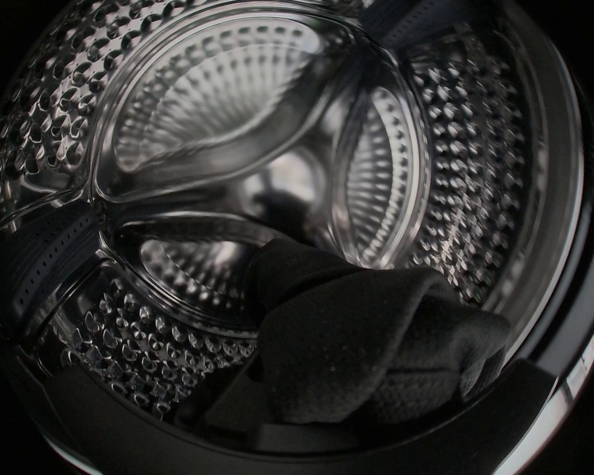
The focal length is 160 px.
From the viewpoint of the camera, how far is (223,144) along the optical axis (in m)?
0.129

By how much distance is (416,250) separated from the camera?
24.3 centimetres

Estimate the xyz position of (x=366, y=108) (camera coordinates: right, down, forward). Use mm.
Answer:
(87, -159, 155)

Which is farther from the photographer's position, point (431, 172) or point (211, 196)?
point (431, 172)

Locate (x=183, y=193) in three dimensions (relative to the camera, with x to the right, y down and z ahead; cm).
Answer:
(-11.7, -4.5, 14.2)

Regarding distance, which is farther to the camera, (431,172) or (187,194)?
(431,172)

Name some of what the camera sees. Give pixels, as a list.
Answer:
- drum (216, 93)
- black garment (359, 346)

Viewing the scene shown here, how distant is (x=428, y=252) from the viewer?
224 millimetres

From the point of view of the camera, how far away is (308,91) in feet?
0.419

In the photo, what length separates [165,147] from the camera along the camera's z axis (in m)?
0.124

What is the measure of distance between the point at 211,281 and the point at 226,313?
57 mm

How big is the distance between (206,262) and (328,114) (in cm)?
23.0

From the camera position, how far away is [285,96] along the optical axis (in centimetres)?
12.6

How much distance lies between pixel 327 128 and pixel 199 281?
25.7 centimetres

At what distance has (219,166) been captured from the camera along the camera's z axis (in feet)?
0.441

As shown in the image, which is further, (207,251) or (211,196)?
(207,251)

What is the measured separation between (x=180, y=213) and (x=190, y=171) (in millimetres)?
48

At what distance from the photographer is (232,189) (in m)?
0.146
